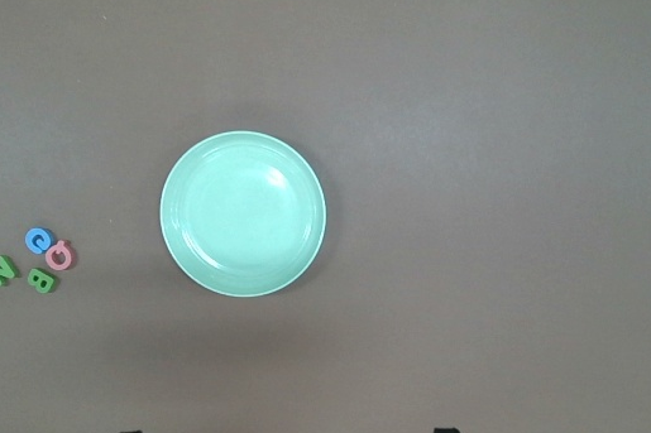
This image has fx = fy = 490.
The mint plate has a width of 7.9 in.
